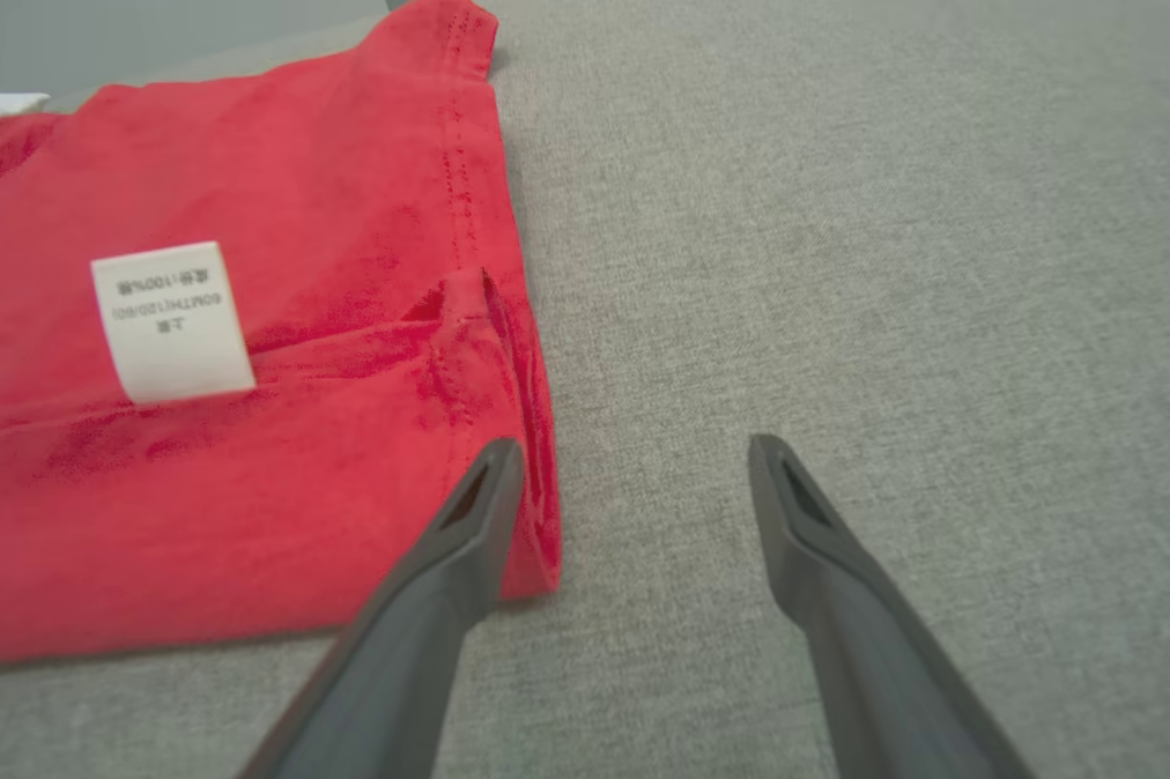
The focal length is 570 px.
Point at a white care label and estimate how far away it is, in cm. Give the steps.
Position in the image: (169, 318)
Endpoints: (159, 251), (187, 396)
Size in the image = sqrt((187 - 159)^2 + (396 - 251)^2) = 148 px
Actual size: about 3.0 cm
Distance from the camera = focal length * actual size / size in the image = 570 * 3.0 / 148 = 11.6 cm
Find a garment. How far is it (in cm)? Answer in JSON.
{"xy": [97, 522], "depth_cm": 11.5}
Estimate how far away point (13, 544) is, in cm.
11.3
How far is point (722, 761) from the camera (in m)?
0.096
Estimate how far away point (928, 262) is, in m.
0.144
